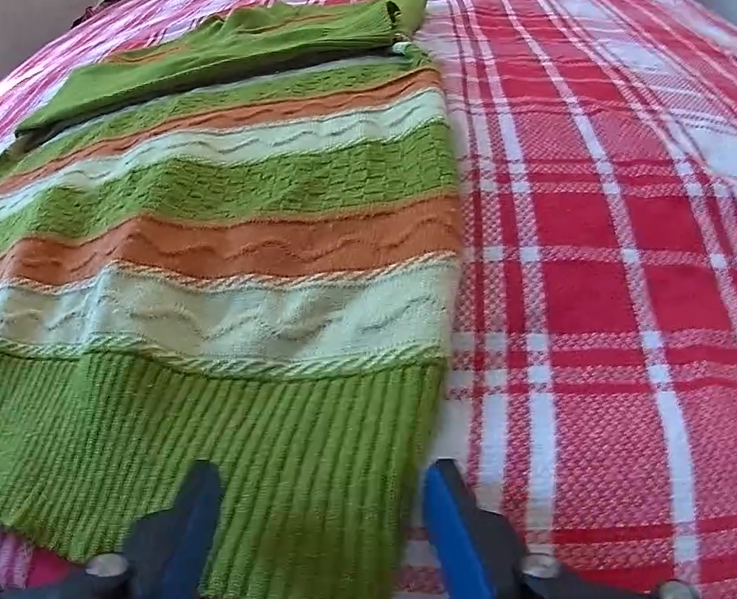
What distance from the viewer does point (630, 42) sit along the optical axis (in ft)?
1.13

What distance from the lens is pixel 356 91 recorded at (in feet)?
0.92

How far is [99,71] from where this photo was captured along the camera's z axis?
451mm

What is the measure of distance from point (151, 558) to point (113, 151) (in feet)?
0.96

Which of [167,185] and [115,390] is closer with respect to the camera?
[115,390]

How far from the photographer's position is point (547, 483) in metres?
0.12

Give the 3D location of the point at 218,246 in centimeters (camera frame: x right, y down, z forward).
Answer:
(-6.4, -2.3, 20.0)

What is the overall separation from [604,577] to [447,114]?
21.5 centimetres

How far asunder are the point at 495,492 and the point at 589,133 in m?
0.19

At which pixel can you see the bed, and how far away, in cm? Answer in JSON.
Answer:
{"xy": [672, 288], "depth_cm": 15.7}

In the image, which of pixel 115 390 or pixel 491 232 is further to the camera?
pixel 491 232

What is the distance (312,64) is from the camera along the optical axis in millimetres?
333

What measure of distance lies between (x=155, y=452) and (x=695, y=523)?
0.17 meters

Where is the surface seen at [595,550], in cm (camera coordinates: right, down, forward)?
(6.1, 6.3, 10.5)

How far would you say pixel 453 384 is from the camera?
5.88 inches

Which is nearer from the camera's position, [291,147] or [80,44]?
[291,147]

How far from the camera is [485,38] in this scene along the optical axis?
36.5 cm

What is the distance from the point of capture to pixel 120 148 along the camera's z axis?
0.29m
